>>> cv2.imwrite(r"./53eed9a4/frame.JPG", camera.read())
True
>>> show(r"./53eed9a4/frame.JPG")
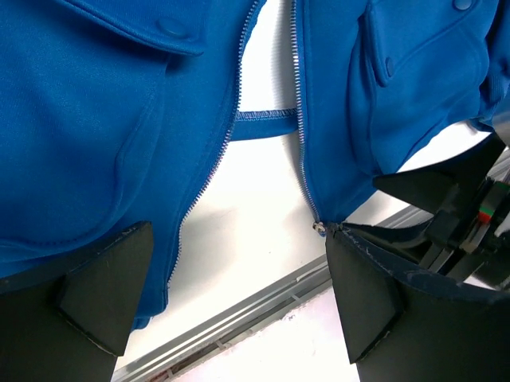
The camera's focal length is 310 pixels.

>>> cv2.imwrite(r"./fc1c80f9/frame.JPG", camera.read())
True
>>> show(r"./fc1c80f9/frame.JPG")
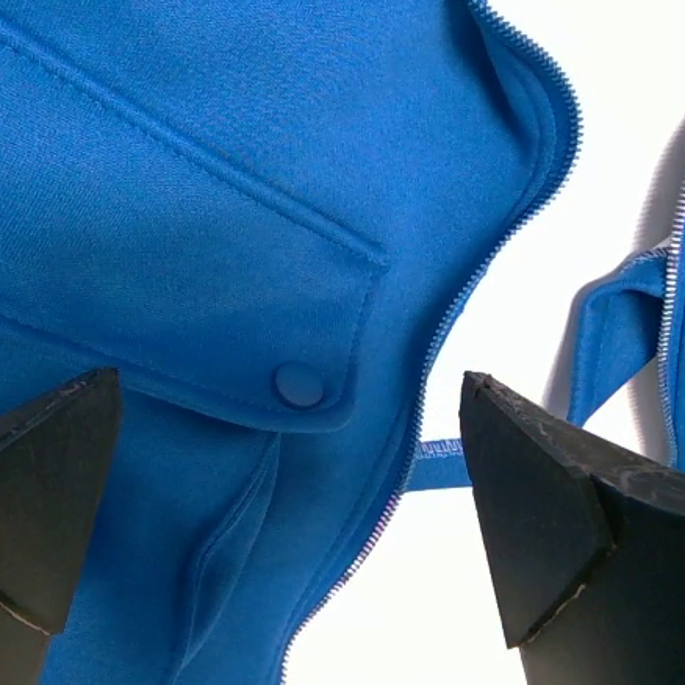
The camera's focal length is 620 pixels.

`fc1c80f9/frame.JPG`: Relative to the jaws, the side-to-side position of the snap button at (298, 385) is 2 mm right.
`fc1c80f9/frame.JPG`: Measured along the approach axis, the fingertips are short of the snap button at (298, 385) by 24 mm.
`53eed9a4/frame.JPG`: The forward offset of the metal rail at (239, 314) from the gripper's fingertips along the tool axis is 18 mm.
